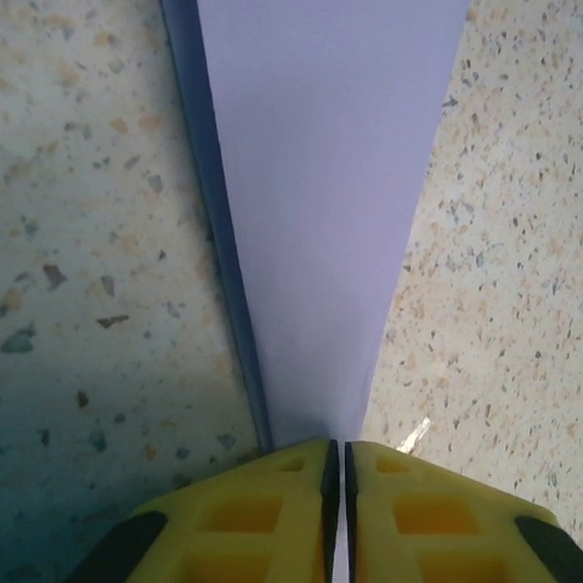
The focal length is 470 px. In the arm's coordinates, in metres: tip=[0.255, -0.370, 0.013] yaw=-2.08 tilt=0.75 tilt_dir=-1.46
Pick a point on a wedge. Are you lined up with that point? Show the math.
Wedge: at (321, 182)
Going straight down, the gripper lands at: (336, 463)
Offset right in the image ≈ -0.004 m
Offset up in the image ≈ 0.055 m
Image right, in the arm's axes = (cos(yaw), sin(yaw)) = (cos(-2.08), sin(-2.08)) = (-0.487, -0.873)
Image up, in the arm's axes = (-sin(yaw), cos(yaw)) = (0.873, -0.487)
Move = offset right · image right + offset up · image up = -0.004 · (-0.487, -0.873) + 0.055 · (0.873, -0.487) = (0.050, -0.023) m
New position = tip + move = (0.255, -0.370) + (0.050, -0.023) = (0.305, -0.393) m
Distance to move = √(0.050² + (-0.023)²) = 0.055 m
Lined up (within 0.02 m)? 0.055 ≥ 0.02, so no
